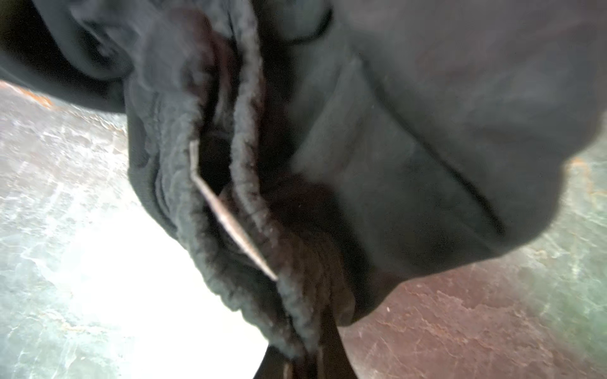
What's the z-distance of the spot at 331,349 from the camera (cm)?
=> 6 cm
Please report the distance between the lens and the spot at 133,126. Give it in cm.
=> 9 cm
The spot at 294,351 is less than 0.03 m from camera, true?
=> no
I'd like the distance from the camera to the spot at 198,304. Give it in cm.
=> 14 cm
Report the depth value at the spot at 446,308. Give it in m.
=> 0.15 m
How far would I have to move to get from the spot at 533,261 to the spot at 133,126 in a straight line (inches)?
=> 11 in
